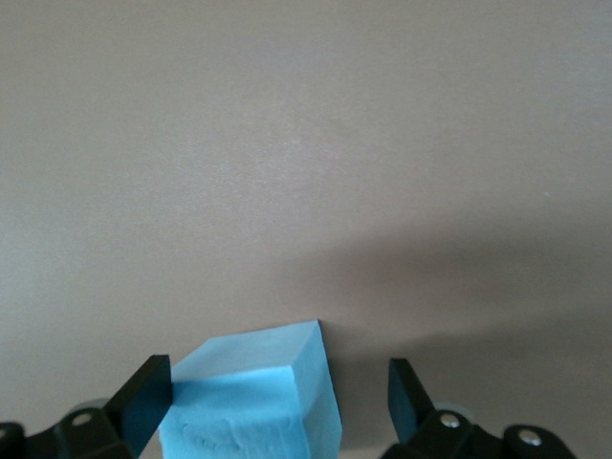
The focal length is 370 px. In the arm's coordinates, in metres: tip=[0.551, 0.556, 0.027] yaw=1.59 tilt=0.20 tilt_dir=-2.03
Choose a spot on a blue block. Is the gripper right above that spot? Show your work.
Blue block: at (253, 392)
Where the gripper would land: (284, 365)
Offset right in the picture ≈ -0.004 m
Offset up in the picture ≈ 0.002 m
Picture right, in the arm's axes = (cos(yaw), sin(yaw)) = (cos(1.59), sin(1.59)) = (-0.019, 1.000)
Picture up, in the arm's axes = (-sin(yaw), cos(yaw)) = (-1.000, -0.019)
Move = offset right · picture right + offset up · picture up = -0.004 · (-0.019, 1.000) + 0.002 · (-1.000, -0.019) = (-0.002, -0.004) m
Target = tip + move = (0.551, 0.556) + (-0.002, -0.004) = (0.549, 0.552) m
Length of the move = √((-0.002)² + (-0.004)²) = 0.004 m
Lined up (within 0.02 m)? 0.004 < 0.02, so yes
